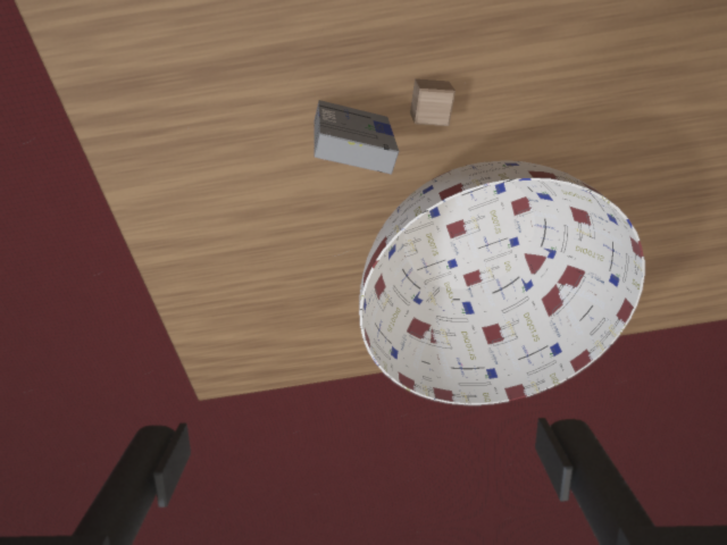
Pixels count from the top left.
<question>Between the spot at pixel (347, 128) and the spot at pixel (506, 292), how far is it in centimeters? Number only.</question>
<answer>21.8</answer>
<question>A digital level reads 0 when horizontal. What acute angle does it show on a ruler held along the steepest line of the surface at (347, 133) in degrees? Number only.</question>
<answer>90</answer>
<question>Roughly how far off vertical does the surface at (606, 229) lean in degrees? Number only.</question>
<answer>19</answer>
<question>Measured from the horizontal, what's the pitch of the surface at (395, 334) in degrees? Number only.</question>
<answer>68</answer>
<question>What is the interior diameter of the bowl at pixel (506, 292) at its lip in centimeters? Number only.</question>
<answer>19.7</answer>
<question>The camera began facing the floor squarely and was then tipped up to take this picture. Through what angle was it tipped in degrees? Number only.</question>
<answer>36</answer>
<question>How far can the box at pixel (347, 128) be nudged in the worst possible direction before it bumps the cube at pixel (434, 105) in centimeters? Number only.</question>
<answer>1.6</answer>
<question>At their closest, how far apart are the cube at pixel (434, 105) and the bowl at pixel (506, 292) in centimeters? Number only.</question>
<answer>3.1</answer>
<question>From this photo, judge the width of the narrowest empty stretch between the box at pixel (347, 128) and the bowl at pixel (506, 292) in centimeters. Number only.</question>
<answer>2.1</answer>
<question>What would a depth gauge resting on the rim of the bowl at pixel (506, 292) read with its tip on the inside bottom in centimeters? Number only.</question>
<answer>9.7</answer>
